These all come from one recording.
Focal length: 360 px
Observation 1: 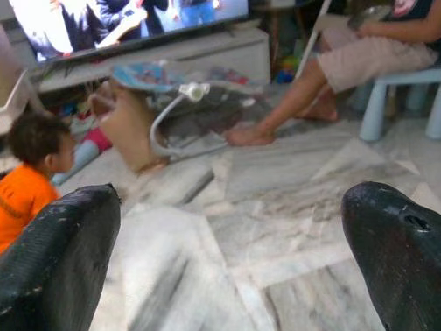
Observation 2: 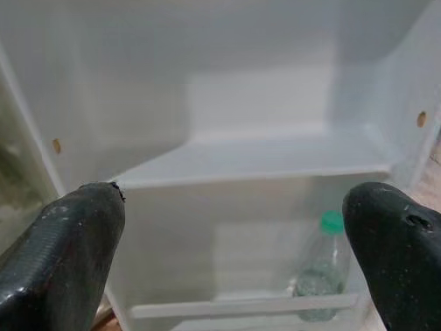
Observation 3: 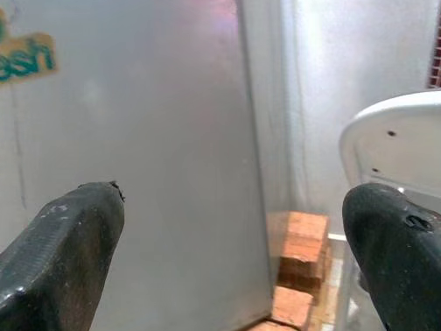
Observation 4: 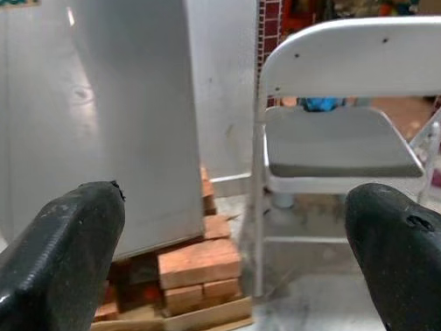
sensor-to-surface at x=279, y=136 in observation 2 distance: 40.0 cm
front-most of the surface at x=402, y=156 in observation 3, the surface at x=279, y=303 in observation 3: the surface at x=402, y=156 in observation 3
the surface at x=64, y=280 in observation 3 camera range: 6.5 cm
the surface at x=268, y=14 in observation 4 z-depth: 108.5 cm
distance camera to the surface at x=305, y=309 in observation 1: 92.3 cm
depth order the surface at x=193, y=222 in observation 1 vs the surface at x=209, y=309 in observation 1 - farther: the surface at x=193, y=222 in observation 1
